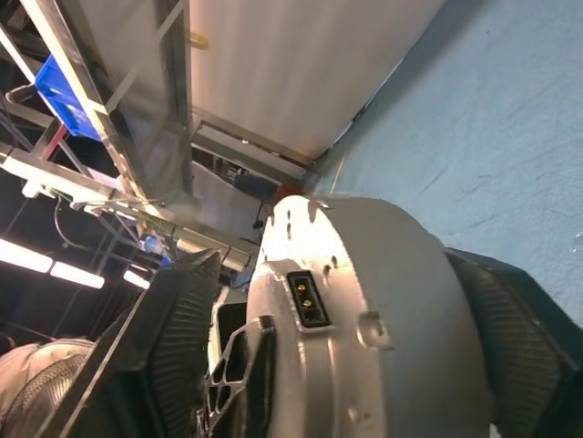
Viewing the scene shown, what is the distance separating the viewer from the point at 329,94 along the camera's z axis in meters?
0.843

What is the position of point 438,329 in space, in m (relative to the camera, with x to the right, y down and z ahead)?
(0.029, 0.022, 0.069)

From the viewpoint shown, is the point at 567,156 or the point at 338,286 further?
the point at 567,156

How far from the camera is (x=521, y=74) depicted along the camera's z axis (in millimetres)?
296

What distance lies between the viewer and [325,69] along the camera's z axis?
2.572ft

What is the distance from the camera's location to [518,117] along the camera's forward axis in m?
0.277

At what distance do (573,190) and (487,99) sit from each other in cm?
16.3

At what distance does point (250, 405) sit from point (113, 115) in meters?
0.564

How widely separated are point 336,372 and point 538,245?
0.195 meters

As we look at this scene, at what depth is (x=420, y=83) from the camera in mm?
530

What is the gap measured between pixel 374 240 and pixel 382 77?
2.454 ft

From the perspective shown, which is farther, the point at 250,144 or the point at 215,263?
the point at 250,144

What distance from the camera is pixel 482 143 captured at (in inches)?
12.30

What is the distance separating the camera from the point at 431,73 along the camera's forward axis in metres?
0.504

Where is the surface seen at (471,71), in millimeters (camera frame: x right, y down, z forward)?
(201, -161, 388)

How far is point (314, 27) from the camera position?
701 mm
